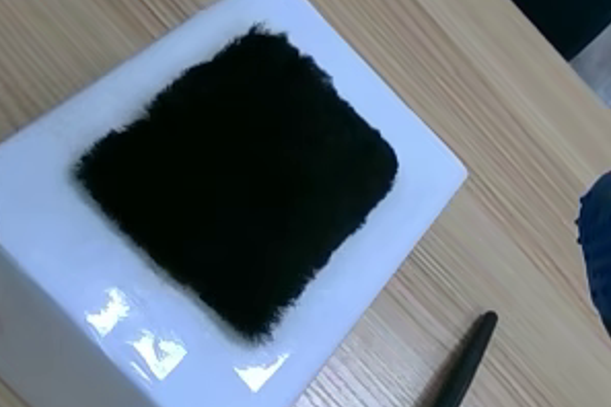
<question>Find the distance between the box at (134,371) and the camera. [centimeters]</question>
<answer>Around 21.5 centimeters</answer>
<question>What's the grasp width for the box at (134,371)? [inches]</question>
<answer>Around 4.3 inches</answer>
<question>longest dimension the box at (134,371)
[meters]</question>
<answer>Around 0.167 meters</answer>
